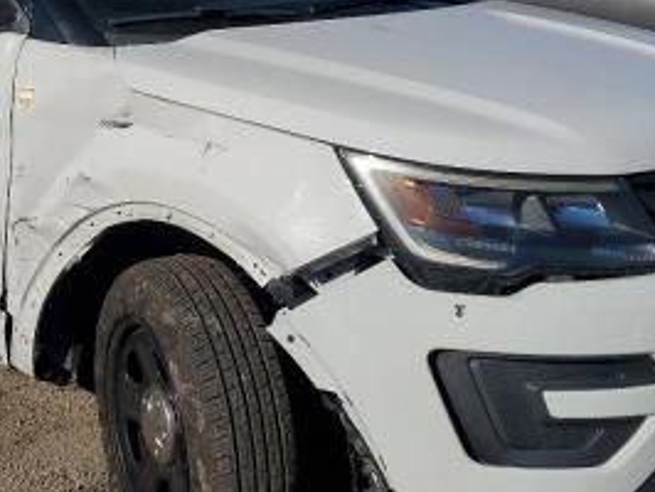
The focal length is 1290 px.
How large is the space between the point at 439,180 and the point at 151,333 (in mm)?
750

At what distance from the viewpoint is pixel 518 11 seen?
3.80 meters

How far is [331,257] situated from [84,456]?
1.38m

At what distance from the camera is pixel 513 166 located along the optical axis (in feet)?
8.06

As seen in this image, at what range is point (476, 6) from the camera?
378cm

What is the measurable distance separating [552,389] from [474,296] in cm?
23

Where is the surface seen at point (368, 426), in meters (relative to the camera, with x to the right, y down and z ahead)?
(0.07, 0.34, 2.49)

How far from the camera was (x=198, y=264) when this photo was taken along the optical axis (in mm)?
2750

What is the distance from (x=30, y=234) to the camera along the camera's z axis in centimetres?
299

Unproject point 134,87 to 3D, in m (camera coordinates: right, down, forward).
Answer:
(-0.42, -0.35, 2.79)

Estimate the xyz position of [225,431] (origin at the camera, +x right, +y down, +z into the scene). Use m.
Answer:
(-0.21, 0.38, 2.65)

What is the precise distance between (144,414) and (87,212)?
48 centimetres

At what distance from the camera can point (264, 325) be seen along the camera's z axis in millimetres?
2666

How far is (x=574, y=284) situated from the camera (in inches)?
96.2

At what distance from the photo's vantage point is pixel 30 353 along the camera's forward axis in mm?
3099

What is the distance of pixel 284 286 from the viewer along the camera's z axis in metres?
2.53
